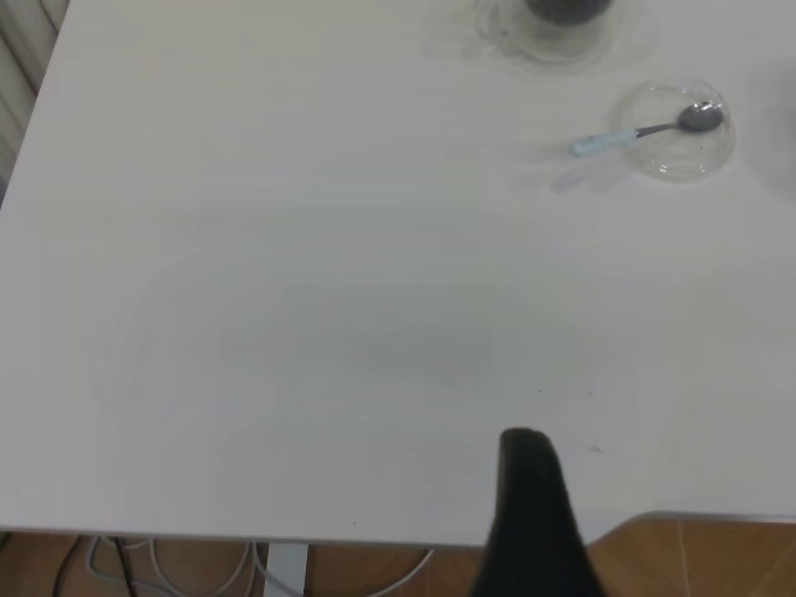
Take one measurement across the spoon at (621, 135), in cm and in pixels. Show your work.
Physical size ≈ 11.9 cm
Edge pixels: (568, 147), (721, 113)
Size in the image = √((721 − 568)² + (147 − 113)²) = 157 px
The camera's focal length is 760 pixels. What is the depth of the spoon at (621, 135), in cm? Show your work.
Distance from the camera = focal length × physical size / size in the image = 760 × 11.9 / 157 = 57.6 cm
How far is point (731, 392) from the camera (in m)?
0.48
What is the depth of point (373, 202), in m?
0.55
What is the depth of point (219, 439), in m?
0.47
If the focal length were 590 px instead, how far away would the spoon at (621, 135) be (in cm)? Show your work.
Distance from the camera = focal length × physical size / size in the image = 590 × 11.9 / 157 = 44.7 cm
